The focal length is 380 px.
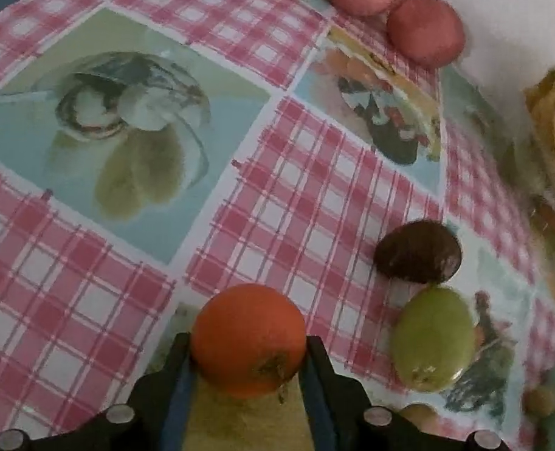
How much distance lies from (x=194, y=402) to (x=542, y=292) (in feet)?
0.98

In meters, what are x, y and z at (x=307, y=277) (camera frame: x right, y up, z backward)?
(0.014, -0.023, -0.164)

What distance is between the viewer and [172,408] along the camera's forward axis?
7.6 centimetres

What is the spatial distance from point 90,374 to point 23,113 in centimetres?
11.4

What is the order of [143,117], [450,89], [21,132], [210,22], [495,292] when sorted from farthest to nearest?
[450,89], [495,292], [210,22], [143,117], [21,132]

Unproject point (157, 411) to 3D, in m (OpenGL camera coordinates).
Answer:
(-0.026, -0.041, -0.072)

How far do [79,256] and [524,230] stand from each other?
1.125 feet

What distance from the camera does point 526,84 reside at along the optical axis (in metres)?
0.37

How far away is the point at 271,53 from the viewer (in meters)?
0.22

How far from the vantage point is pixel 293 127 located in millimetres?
198

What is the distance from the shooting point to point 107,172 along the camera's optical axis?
140 millimetres

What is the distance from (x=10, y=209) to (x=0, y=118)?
47 mm

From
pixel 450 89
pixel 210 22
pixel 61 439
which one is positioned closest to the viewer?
pixel 61 439

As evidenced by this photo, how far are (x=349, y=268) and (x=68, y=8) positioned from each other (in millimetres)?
214

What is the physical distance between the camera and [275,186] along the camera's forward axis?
0.18m

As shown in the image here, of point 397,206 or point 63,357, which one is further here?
point 397,206

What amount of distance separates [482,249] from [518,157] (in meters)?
0.13

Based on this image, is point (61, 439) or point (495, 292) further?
point (495, 292)

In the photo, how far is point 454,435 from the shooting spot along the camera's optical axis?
16.8cm

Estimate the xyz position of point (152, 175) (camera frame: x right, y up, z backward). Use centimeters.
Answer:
(-5.2, 2.1, -14.9)

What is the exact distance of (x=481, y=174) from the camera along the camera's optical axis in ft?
0.93

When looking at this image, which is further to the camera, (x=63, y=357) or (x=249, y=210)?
(x=249, y=210)

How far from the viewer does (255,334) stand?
0.318 feet
